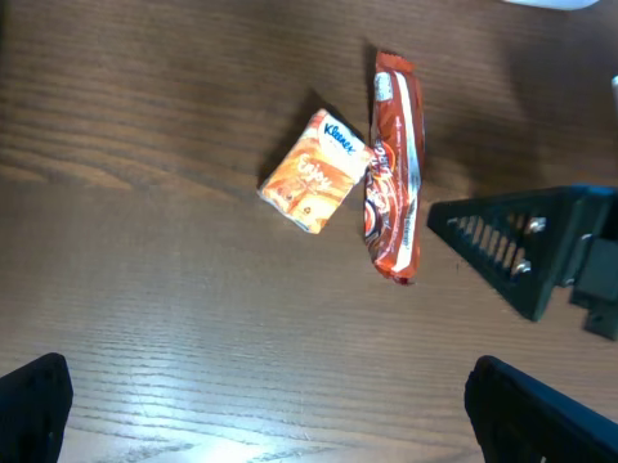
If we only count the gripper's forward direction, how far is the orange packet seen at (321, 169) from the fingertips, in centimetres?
20.9 centimetres
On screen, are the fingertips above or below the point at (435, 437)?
above
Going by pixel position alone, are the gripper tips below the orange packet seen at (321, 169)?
yes
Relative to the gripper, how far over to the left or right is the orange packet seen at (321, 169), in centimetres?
right 3.8 centimetres
